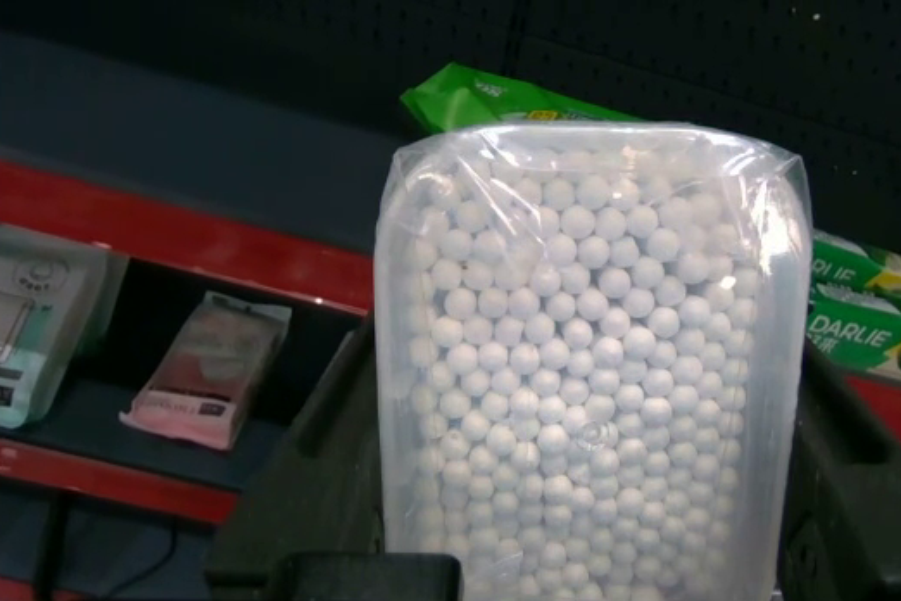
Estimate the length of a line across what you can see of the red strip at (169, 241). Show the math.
Physical size ≈ 3.6 cm
Endpoints: (164, 263), (179, 208)
Apparent size = √((179 - 164)² + (263 - 208)²) = 57 px
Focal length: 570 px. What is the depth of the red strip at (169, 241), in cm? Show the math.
Depth = focal length × physical size / apparent size = 570 × 3.6 / 57 = 36.0 cm
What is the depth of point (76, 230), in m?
0.350
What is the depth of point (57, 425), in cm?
63.8
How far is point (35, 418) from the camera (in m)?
0.632
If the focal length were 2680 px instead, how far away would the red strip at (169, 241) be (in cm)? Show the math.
Depth = focal length × physical size / apparent size = 2680 × 3.6 / 57 = 169.3 cm
